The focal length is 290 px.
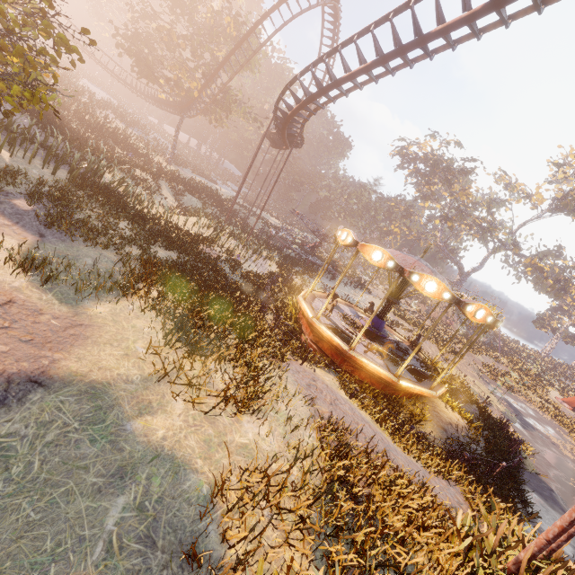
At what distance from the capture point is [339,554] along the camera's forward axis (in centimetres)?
404

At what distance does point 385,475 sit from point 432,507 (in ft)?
3.25

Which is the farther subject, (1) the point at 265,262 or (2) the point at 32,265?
(1) the point at 265,262

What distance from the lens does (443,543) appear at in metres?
5.23

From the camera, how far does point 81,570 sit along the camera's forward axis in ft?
8.90

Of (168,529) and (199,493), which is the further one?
(199,493)

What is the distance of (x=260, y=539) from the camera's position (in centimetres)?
361

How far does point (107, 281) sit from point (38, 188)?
5208 millimetres

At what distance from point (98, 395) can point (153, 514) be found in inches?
75.2

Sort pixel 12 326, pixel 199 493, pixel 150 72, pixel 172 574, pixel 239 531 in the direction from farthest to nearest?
pixel 150 72
pixel 12 326
pixel 199 493
pixel 239 531
pixel 172 574

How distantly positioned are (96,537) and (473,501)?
902cm

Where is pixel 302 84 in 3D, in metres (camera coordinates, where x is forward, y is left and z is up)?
(15.91, -0.82, 11.26)

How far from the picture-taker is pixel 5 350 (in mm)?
4254

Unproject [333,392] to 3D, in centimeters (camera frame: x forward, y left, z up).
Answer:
(896, -144, -326)

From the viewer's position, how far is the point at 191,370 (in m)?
5.65

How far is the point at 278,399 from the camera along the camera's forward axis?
620 centimetres

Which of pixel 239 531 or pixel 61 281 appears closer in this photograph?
pixel 239 531

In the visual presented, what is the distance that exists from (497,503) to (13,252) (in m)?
13.5

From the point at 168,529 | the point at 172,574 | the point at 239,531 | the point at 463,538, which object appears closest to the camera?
the point at 172,574

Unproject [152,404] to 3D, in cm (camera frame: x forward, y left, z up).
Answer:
(467, 220, -191)

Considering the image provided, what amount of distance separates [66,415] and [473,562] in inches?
265

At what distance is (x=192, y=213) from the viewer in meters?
23.5

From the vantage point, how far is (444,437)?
407 inches
